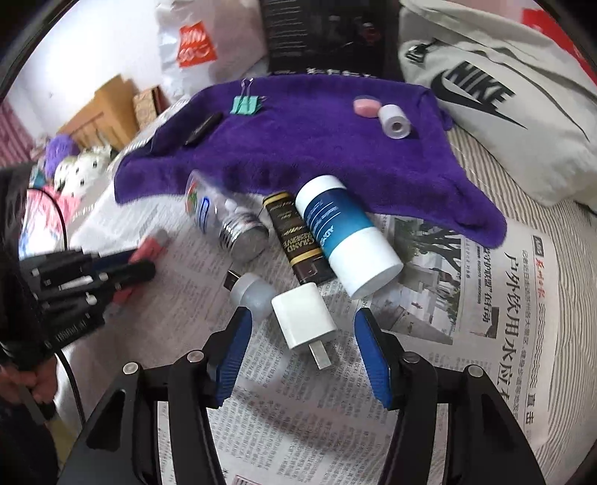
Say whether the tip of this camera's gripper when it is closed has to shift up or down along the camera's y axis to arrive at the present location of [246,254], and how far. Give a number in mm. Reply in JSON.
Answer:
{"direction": "up", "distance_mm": 36}

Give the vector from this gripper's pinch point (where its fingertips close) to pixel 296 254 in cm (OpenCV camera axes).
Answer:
(-0.5, -3.6, 1.6)

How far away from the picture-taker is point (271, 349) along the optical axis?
0.12 m

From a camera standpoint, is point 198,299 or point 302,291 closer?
point 302,291

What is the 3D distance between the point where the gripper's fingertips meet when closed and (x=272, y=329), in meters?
0.02

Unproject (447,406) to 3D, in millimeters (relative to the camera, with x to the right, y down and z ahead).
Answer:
(84, 89, 91)

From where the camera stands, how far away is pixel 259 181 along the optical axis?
0.17 metres

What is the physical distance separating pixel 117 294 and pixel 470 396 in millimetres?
217

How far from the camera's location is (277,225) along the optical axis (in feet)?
0.52

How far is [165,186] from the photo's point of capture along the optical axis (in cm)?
19.8

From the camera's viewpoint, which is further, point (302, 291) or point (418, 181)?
point (418, 181)

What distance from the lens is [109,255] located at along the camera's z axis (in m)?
0.14

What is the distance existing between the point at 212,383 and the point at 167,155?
27.6 cm

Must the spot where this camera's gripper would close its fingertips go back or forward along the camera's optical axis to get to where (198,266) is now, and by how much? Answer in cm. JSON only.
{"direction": "forward", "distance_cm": 2.9}

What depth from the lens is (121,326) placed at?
132 millimetres

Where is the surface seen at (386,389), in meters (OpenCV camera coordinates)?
(0.028, 0.045, 0.063)

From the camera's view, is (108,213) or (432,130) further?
(108,213)

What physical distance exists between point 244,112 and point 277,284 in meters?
0.24

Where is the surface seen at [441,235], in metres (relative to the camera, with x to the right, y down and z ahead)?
(0.103, -0.014, 0.150)

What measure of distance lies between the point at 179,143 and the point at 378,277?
0.29 metres

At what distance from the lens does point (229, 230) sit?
135 millimetres

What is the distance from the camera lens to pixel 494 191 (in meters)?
0.17

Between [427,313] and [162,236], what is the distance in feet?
0.69

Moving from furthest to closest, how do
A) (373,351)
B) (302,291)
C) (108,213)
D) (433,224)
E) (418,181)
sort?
(108,213)
(433,224)
(418,181)
(302,291)
(373,351)

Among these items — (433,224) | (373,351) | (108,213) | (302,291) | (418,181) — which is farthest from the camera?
(108,213)

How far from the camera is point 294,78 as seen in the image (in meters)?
0.25

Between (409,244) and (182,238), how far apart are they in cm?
17.9
